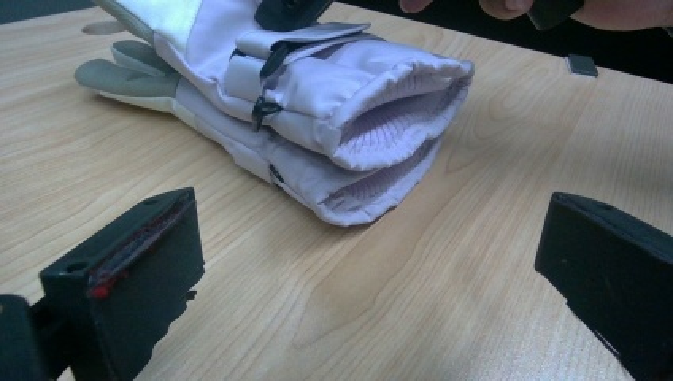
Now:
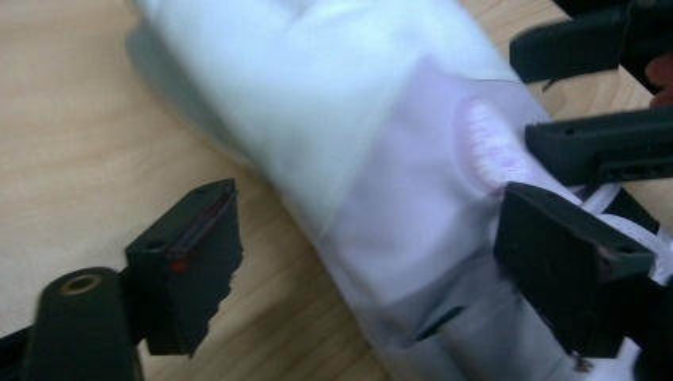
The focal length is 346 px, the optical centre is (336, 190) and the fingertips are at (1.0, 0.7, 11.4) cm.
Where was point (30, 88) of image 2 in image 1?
[21, 124]
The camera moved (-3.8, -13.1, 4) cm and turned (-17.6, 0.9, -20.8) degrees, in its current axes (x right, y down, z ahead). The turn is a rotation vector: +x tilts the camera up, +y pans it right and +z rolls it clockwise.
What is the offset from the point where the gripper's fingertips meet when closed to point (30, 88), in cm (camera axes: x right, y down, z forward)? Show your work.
In image 1: (21, 124)
Lens distortion: small
Without the rotation = (21, 124) rotated by (17.6, -0.9, 20.8) degrees = (27, -135)
Shift in y = -135 - 88 = -223 px
Pixels from centre = -135 - 190 = -325 px
Depth = (focal length * move down - pixels from centre * move ahead) / shift = (346 * (-13.1) - (-325) * 4) / (-223) = (-4532.6 - (-1300)) / (-223) = -3232.6 / (-223) = 14.5 cm
Right of the camera ≈ -13.0 cm
Down from the camera ≈ -4.4 cm
Offset = (right, down, depth) - fingertips = (-13.0, -4.4, 14.5) - (1.0, 0.7, 11.4) = (-14.0, -5.1, 3.1) cm
Between the fingers? no
